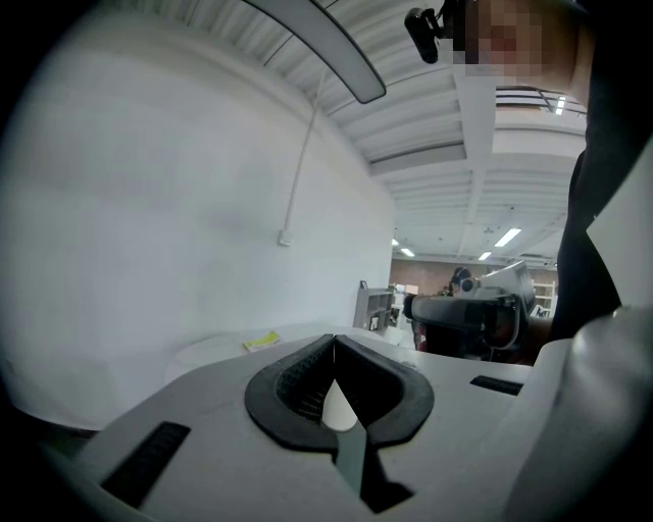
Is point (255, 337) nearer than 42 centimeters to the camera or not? no
